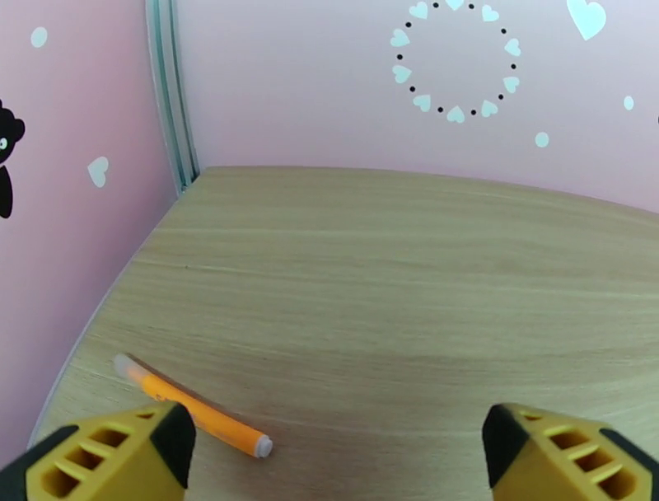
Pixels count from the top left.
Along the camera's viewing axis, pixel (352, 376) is 217 mm out.
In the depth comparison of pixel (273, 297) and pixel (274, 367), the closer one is pixel (274, 367).
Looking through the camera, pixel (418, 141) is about 421 mm away.
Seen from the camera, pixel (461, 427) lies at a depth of 184 mm.
